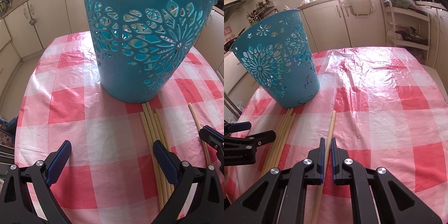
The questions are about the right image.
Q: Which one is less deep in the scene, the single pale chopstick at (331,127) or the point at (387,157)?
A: Between the single pale chopstick at (331,127) and the point at (387,157), the one more in the foreground is the point at (387,157).
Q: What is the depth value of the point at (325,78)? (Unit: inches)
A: In camera coordinates, the point at (325,78) has a depth of 8.9 in.
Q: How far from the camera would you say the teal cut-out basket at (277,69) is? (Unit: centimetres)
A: The camera is separated from the teal cut-out basket at (277,69) by 12.1 cm.
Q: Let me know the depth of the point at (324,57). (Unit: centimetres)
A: The range from the camera to the point at (324,57) is 30.7 cm.
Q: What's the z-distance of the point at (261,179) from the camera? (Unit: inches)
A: The point at (261,179) sits 1.9 in from the camera.
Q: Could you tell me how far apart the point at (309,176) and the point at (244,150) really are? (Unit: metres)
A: In the real scene, the point at (309,176) and the point at (244,150) are separated by 0.077 m, point to point.
